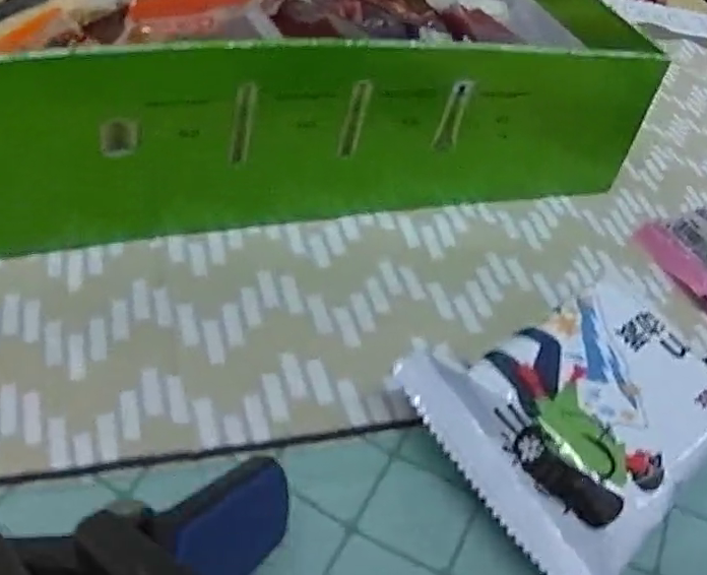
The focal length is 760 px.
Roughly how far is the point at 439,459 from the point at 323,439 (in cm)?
3.1

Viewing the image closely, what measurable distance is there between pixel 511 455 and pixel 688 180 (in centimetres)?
21.3

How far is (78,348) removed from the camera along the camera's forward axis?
0.669 feet

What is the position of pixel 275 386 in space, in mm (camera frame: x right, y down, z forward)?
(-22, 27, 208)

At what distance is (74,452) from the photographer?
18.0cm

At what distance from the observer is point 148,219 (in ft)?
0.767

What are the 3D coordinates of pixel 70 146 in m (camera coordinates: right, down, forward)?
(-0.083, -0.039, 0.204)

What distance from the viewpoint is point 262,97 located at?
0.216 metres

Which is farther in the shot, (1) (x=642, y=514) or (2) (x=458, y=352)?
(2) (x=458, y=352)

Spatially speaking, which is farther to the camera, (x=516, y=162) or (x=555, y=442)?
(x=516, y=162)

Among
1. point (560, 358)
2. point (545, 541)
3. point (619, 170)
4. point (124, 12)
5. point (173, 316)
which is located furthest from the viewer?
point (619, 170)

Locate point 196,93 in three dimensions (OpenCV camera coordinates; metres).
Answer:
(-0.046, -0.053, 0.207)

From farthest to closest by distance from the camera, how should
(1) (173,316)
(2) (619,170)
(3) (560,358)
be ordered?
(2) (619,170) → (1) (173,316) → (3) (560,358)

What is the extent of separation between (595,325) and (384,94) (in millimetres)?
96

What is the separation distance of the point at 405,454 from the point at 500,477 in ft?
0.094

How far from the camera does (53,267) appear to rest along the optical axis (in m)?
0.223

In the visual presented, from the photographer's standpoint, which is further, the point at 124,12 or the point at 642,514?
the point at 124,12

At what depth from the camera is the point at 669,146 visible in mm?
352

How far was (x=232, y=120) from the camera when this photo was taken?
21.9 cm

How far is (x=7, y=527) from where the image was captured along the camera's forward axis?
0.162 meters

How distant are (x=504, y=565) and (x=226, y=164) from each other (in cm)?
14.1

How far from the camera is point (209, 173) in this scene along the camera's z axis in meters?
0.229
